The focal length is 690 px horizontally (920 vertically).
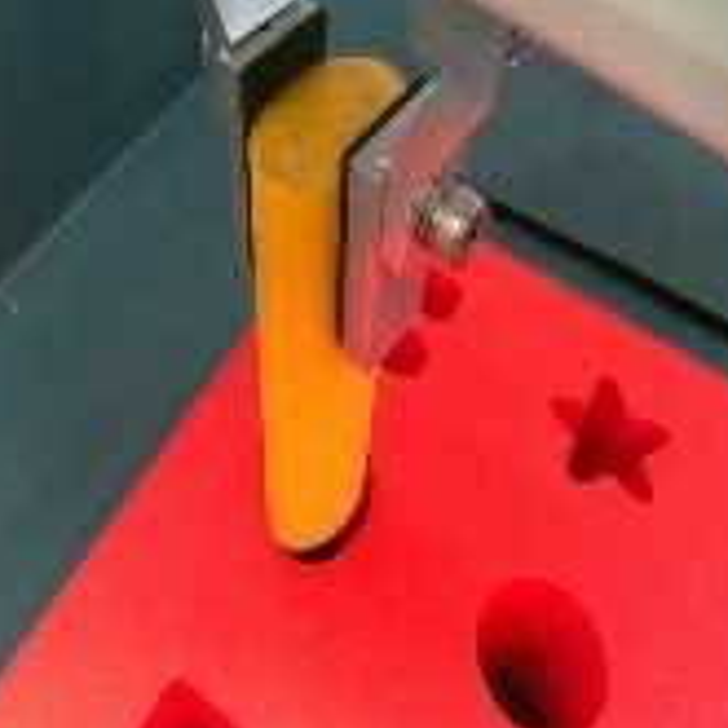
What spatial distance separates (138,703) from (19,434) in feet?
0.435

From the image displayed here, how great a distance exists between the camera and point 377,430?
22.1cm

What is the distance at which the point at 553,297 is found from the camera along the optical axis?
10.22 inches

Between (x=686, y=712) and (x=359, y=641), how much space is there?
3.39 inches

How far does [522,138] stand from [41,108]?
228mm

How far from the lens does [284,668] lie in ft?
0.583

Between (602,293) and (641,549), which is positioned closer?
(641,549)

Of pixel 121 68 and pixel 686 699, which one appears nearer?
pixel 686 699

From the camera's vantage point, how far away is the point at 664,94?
2.81 inches

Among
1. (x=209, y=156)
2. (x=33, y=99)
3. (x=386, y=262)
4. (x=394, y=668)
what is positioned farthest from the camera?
(x=209, y=156)

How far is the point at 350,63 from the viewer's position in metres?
0.138

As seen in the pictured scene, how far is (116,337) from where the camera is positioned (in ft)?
0.964

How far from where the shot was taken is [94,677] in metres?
0.170

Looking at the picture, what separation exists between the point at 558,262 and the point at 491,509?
15.9 cm

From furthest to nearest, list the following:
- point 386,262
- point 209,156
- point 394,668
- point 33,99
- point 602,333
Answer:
point 209,156 → point 33,99 → point 602,333 → point 394,668 → point 386,262

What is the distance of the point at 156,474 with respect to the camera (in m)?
0.203

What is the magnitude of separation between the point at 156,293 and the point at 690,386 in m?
0.217

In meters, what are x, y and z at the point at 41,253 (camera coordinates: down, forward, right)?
(-0.040, 0.315, -0.153)

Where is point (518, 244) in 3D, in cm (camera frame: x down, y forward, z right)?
(-4.3, 34.8, 7.4)

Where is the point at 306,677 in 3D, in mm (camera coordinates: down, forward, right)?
(62, 177, -15)

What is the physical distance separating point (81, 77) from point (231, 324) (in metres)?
0.121

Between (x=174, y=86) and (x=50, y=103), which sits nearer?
(x=50, y=103)

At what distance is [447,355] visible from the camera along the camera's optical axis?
0.788 ft
